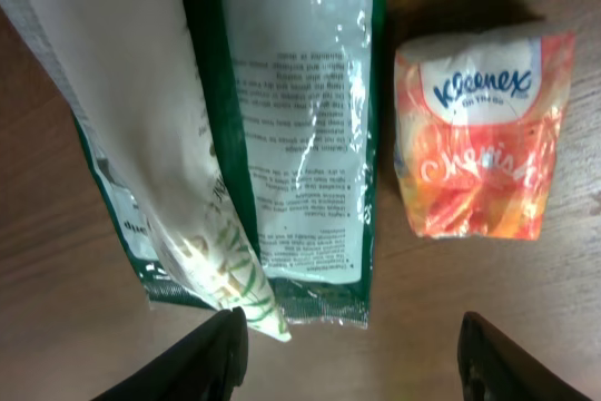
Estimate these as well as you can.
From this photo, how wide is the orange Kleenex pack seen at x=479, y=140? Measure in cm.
approximately 5.4 cm
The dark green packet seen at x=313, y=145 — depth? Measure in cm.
approximately 14.7 cm
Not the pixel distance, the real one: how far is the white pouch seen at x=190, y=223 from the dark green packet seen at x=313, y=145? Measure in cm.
approximately 5.6 cm
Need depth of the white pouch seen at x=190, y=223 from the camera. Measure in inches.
approximately 4.7 in
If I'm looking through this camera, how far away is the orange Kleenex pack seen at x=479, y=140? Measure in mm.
approximately 126 mm
